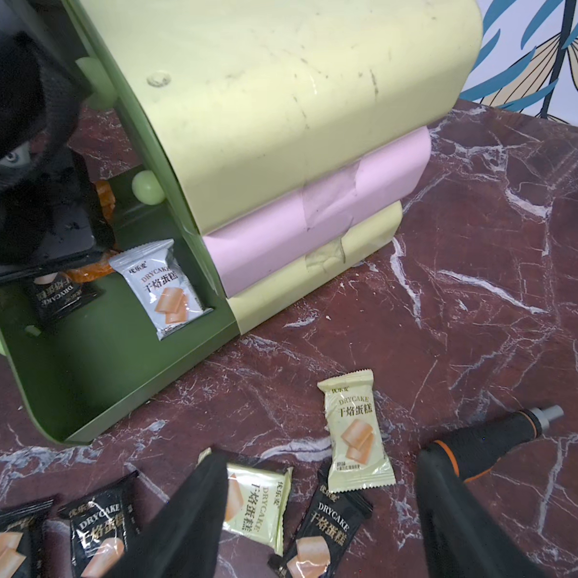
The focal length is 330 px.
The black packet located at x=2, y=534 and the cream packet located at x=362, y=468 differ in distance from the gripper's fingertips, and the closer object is the cream packet.
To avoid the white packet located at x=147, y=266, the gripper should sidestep right.
